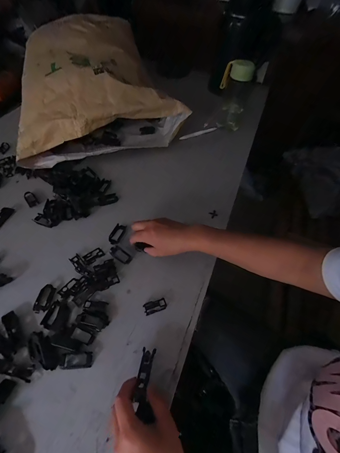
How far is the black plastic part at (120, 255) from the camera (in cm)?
46.2
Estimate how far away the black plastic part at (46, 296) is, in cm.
40.0
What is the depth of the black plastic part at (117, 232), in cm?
49.3
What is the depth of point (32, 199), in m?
0.533
